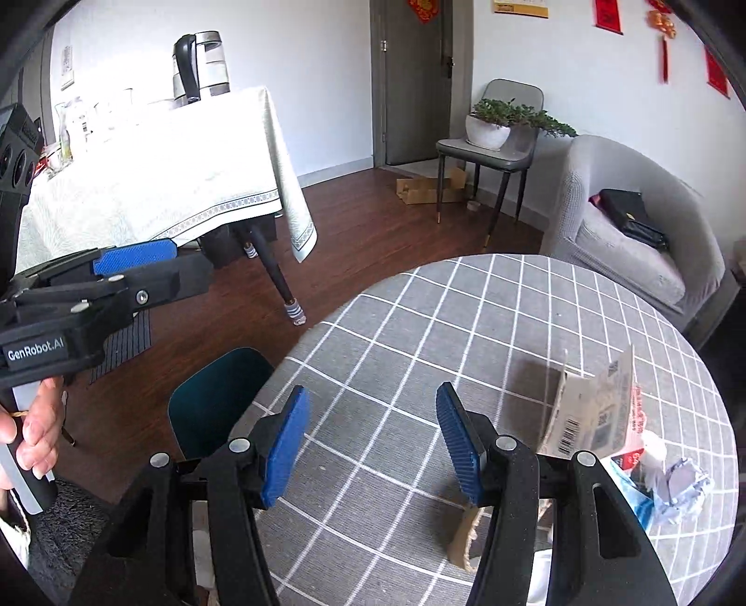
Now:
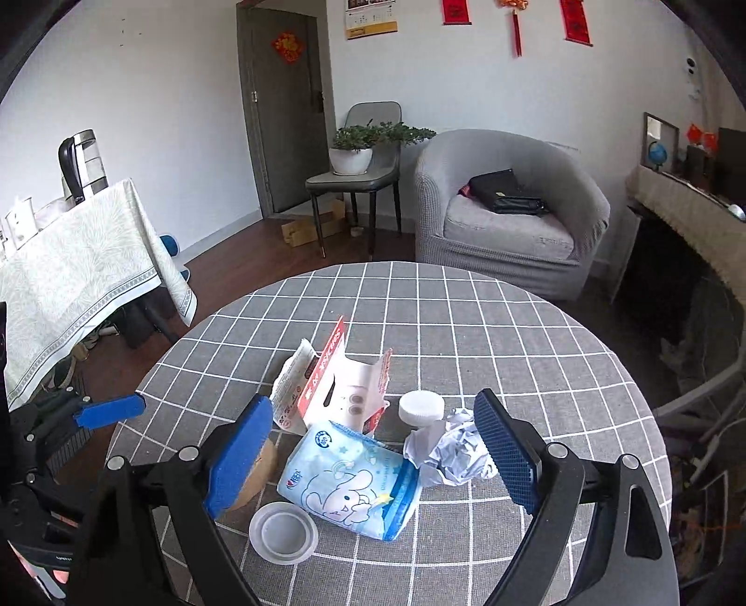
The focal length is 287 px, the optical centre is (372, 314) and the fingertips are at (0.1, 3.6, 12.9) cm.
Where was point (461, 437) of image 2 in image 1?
[698, 486]
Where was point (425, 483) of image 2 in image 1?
[663, 521]
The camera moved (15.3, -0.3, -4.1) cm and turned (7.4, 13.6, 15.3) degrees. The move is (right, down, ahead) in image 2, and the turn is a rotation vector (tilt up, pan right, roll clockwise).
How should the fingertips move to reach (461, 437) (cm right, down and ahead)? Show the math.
In image 1: (698, 486)
Lens distortion: too large to triangulate
Estimated depth ~ 12.7 cm
Right of the camera ~ 4.4 cm
Down from the camera ~ 6.1 cm
Offset = (right, down, depth) - fingertips = (4.4, 6.1, 12.7) - (0.1, 3.6, 12.9) = (4.3, 2.5, -0.2) cm
If I closed now, would that point be between the fingertips? no
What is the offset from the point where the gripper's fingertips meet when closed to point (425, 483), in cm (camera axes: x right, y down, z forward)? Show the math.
In image 1: (663, 521)
Lens distortion: too large to triangulate
Estimated depth ~ 12.9 cm
Right of the camera ~ 2.8 cm
Down from the camera ~ 8.8 cm
Offset = (right, down, depth) - fingertips = (2.8, 8.8, 12.9) - (0.1, 3.6, 12.9) = (2.7, 5.2, 0.0) cm
If I closed now, would that point be between the fingertips? no
